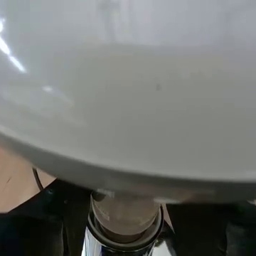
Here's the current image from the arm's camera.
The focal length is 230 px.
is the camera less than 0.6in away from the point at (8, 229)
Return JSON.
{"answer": false}

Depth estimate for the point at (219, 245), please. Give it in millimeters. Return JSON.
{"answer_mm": 62}

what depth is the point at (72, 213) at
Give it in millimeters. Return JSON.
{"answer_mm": 65}

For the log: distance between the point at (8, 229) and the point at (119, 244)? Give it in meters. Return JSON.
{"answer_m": 0.086}

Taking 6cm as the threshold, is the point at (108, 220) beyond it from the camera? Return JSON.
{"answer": true}

